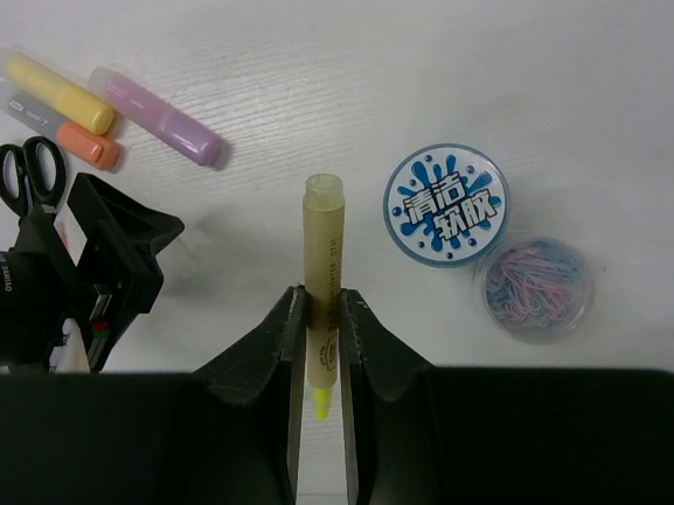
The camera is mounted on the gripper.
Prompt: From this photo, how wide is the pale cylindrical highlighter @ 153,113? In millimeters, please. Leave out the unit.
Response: 23

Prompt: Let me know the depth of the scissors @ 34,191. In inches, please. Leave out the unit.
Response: 14

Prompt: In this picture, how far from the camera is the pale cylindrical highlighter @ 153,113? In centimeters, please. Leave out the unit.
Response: 33

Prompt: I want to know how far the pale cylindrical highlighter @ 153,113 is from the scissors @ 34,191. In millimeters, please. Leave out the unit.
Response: 125

